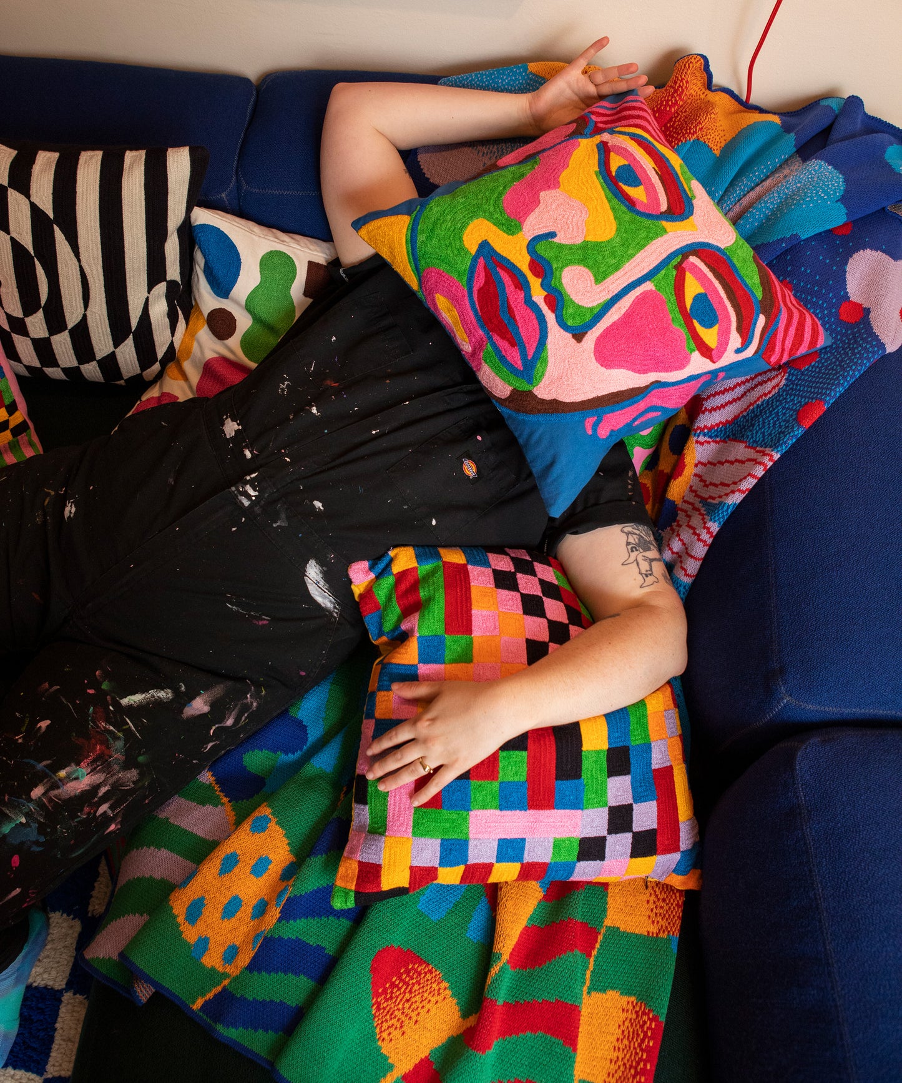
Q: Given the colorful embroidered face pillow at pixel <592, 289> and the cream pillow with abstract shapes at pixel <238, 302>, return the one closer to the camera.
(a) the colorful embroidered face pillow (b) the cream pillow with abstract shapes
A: (a) the colorful embroidered face pillow
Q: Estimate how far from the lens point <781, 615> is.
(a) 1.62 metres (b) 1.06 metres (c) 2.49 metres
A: (b) 1.06 metres
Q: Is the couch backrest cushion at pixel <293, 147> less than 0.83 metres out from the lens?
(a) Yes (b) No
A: (b) No
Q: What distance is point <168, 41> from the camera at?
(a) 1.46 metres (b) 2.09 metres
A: (a) 1.46 metres
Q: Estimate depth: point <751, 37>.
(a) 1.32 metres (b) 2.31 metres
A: (a) 1.32 metres
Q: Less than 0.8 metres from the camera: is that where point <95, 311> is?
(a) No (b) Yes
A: (a) No
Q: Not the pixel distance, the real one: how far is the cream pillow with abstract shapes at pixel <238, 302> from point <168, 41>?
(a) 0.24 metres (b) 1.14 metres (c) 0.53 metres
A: (c) 0.53 metres
